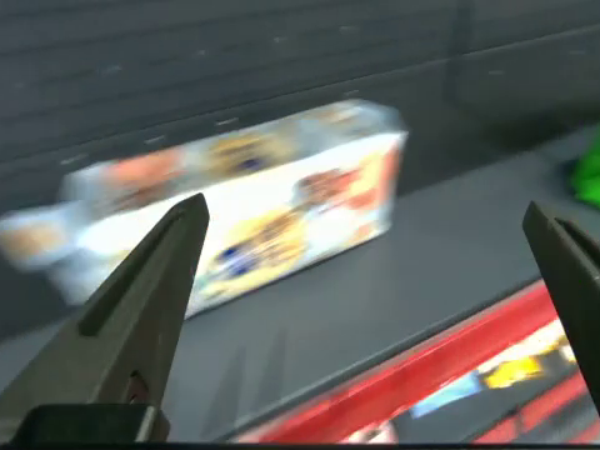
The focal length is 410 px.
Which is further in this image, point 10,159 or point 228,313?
point 10,159

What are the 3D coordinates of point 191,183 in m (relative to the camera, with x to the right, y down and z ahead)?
(-0.069, -0.027, 0.275)

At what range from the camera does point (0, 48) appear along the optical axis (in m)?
0.36

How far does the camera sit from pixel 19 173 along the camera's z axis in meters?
0.42

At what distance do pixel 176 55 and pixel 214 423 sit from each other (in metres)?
0.33

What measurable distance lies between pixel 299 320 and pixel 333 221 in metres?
0.08

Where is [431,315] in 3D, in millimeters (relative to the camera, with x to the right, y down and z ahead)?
(99, 68, 297)

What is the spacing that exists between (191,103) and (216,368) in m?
0.27

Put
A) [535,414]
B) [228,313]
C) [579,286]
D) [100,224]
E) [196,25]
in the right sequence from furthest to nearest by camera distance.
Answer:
[535,414] → [196,25] → [228,313] → [100,224] → [579,286]

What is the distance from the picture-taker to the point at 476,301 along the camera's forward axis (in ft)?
0.99

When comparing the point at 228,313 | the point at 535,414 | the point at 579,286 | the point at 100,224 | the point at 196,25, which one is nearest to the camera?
the point at 579,286

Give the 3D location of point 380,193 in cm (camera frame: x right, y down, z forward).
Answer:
(6.4, -2.5, 31.8)

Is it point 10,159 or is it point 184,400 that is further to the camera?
point 10,159

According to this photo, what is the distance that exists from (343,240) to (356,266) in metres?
0.03

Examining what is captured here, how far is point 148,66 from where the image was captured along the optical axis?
407mm

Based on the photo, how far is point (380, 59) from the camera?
49.1 centimetres

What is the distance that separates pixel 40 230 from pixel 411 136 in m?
0.37

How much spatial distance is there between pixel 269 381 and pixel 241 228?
10.6 cm

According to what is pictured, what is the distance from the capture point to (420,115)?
0.51 m

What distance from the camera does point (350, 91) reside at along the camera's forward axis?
0.50 meters

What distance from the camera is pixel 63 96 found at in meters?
0.40

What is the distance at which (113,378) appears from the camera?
0.252ft

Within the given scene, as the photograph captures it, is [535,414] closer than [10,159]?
No
